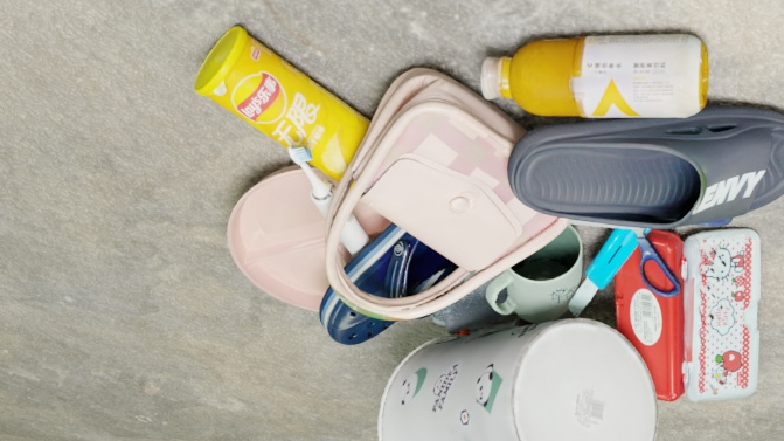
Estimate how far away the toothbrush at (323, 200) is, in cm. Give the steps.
Opposite edges: (289, 145), (361, 249)
Actual size parallel to the image plane ≈ 12.4 cm
Apparent size = √((361 − 289)² + (249 − 145)²) = 126 px
Focal length ≈ 1070 px
Distance = focal length × actual size / apparent size = 1070 × 12.4 / 126 = 105.3 cm
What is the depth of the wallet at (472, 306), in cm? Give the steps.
Opposite edges: (432, 319), (511, 272)
Actual size parallel to the image plane ≈ 10.8 cm
Apparent size = √((511 − 432)² + (319 − 272)²) = 92 px
Distance = focal length × actual size / apparent size = 1070 × 10.8 / 92 = 125.6 cm
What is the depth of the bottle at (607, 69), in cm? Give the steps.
Opposite edges: (479, 74), (707, 74)
Actual size parallel to the image plane ≈ 19.2 cm
Apparent size = 707 − 479 = 228 px
Distance = focal length × actual size / apparent size = 1070 × 19.2 / 228 = 90.1 cm
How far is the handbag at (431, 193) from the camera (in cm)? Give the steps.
Opposite edges: (325, 255), (525, 129)
Actual size parallel to the image plane ≈ 22.1 cm
Apparent size = √((525 − 325)² + (255 − 129)²) = 236 px
Distance = focal length × actual size / apparent size = 1070 × 22.1 / 236 = 100.2 cm
